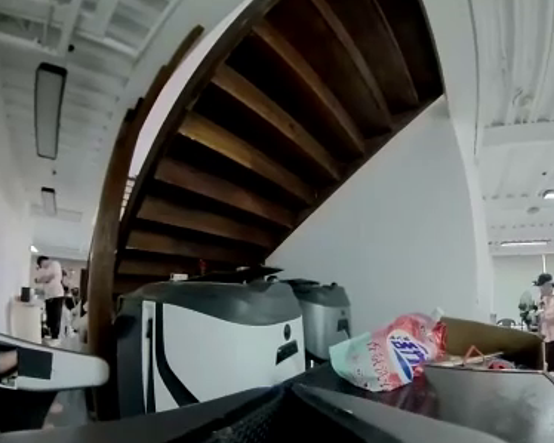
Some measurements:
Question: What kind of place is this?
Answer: It is an indoor space with white walls and a white ceiling.

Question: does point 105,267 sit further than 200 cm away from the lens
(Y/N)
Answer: N

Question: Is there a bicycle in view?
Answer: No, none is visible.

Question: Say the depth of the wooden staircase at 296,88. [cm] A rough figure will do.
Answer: 123 cm

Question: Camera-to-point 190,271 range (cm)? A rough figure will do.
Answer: 194 cm

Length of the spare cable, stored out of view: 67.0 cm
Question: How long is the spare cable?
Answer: The spare cable is 67.0 cm long.

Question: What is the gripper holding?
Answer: The gripper doesn't appear to be holding anything.

